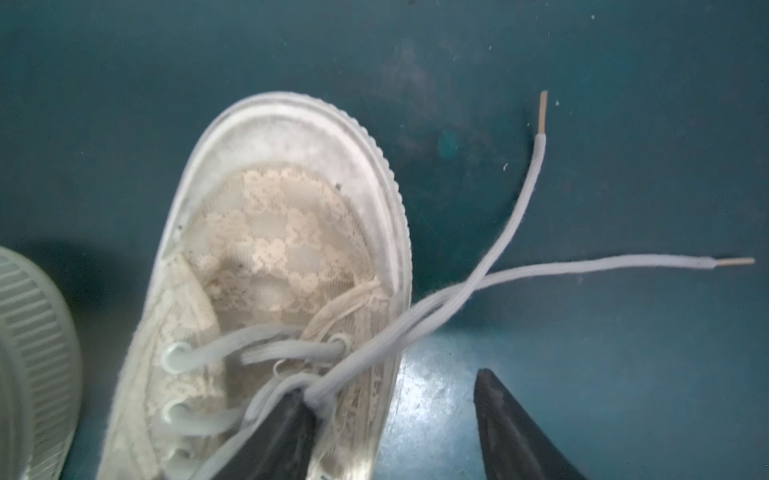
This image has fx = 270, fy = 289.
- offset to the shoe near (281, 279), gripper frame (metres): left 0.042 / up 0.026 / forward 0.027
